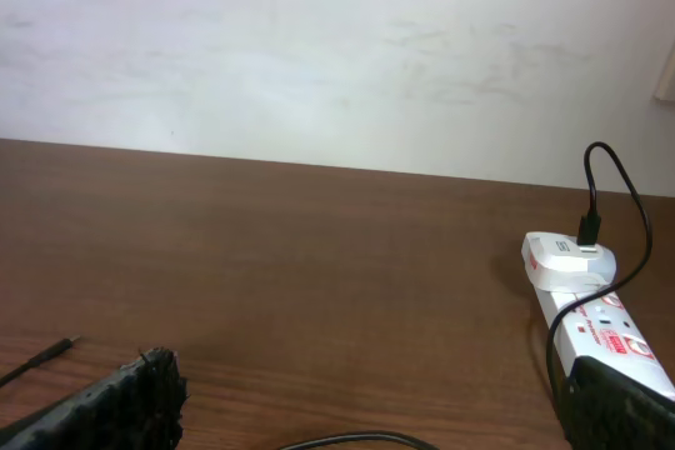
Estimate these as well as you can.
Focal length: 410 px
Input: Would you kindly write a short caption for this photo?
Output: Power strip and black cables on a brown tabletop
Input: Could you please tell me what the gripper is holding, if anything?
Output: The gripper doesn't appear to be holding anything.
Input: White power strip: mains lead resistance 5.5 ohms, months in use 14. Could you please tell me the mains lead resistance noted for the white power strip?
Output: The noted mains lead resistance is 5.5 ohms.
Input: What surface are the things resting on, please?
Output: A brown wooden-looking surface
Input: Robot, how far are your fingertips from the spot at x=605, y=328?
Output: 11.4 in
